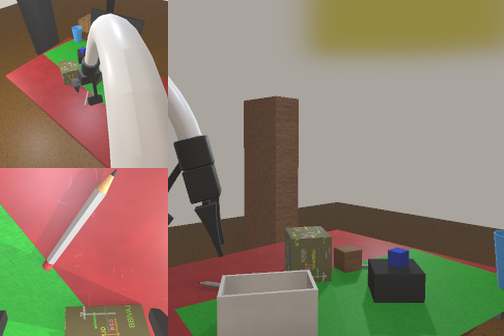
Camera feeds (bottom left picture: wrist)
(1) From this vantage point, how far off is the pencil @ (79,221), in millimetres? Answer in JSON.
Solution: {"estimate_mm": 149}
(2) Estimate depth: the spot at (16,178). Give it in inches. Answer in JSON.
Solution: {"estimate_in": 5.1}
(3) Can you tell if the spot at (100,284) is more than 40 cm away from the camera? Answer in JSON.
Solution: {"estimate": false}
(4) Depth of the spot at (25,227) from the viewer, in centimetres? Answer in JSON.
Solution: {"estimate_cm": 16.1}
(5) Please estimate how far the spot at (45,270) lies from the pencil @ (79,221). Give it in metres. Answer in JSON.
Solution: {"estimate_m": 0.080}
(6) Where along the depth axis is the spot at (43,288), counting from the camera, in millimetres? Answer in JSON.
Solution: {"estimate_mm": 227}
